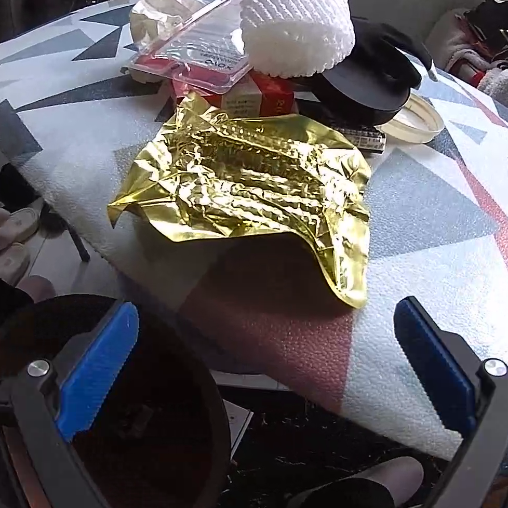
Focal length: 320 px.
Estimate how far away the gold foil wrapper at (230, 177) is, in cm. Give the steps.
True size ≈ 12.9 cm
Endpoints: (144, 148), (368, 225)
Size in pixels = √((368 − 144)² + (225 − 148)²) = 237 px
Distance from the camera = focal length × true size ÷ size in pixels = 320 × 12.9 ÷ 237 = 17.4 cm
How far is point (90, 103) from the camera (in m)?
0.23
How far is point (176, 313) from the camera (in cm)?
14.3
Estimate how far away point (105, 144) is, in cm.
19.3
